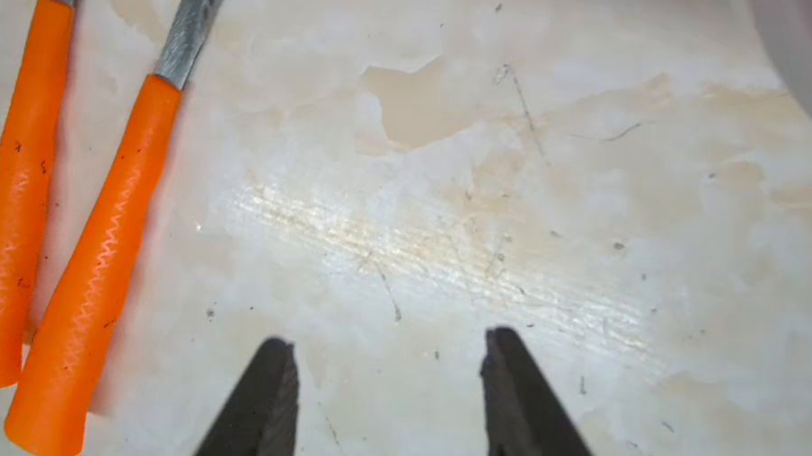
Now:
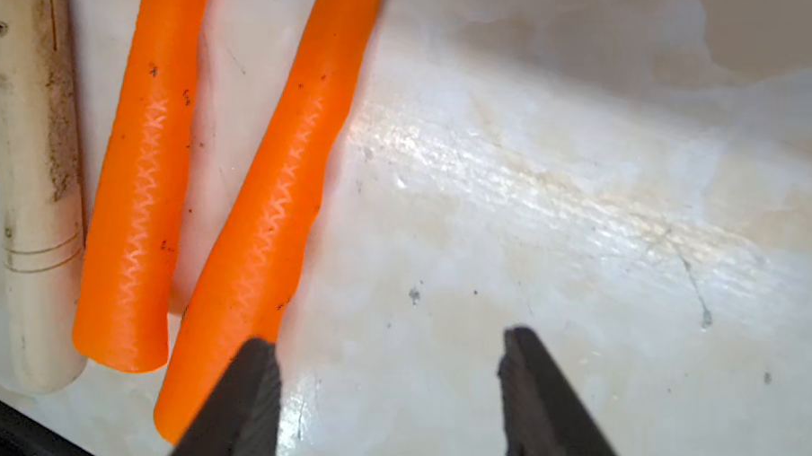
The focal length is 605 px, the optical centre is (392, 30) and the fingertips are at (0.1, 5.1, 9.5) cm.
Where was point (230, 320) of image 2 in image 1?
[69, 340]
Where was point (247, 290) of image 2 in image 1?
[83, 315]
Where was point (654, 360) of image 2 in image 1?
[368, 349]
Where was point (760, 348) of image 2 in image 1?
[430, 334]
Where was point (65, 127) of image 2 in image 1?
out of view
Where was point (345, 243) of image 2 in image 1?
[161, 277]
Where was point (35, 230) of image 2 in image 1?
out of view
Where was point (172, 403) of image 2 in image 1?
[23, 415]
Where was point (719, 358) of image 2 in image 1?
[407, 344]
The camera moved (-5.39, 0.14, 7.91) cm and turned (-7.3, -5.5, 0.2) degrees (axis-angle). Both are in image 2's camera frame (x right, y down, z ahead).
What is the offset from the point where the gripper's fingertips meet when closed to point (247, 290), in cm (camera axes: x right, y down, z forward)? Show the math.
Match in image 1: (83, 315)
Lens distortion: small
Without the rotation = (83, 315) rotated by (7.3, 5.5, -0.2) degrees = (166, 217)
Parallax in x = 166 − 247 = -81 px
Pixels from centre = 166 − 392 = -226 px
Depth = (focal length × move right − pixels from centre × move ahead) / parallax = (605 × (-5.39) − (-226) × 7.91) / (-81) = (-3260.95 − (-1787.66)) / (-81) = -1473.29 / (-81) = 18.2 cm
Right of the camera ≈ -4.3 cm
Down from the camera ≈ 7.3 cm
From the fingertips = (right, down, depth) − fingertips = (-4.3, 7.3, 18.2) − (0.1, 5.1, 9.5) = (-4.4, 2.2, 8.7) cm
Is that point where the fingertips would close? no
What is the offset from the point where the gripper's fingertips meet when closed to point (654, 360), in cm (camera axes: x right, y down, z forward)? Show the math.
Match in image 1: (368, 349)
Lens distortion: small
Without the rotation = (368, 349) rotated by (7.3, 5.5, -0.2) degrees = (427, 256)
Parallax in x = 427 − 654 = -227 px
Pixels from centre = 427 − 392 = 35 px
Depth = (focal length × move right − pixels from centre × move ahead) / parallax = (605 × (-5.39) − 35 × 7.91) / (-227) = (-3260.95 − 276.85) / (-227) = -3537.8 / (-227) = 15.6 cm
Right of the camera ≈ 6.8 cm
Down from the camera ≈ 8.0 cm
From the fingertips = (right, down, depth) − fingertips = (6.8, 8.0, 15.6) − (0.1, 5.1, 9.5) = (6.7, 2.9, 6.1) cm
Is that point where the fingertips would close? no
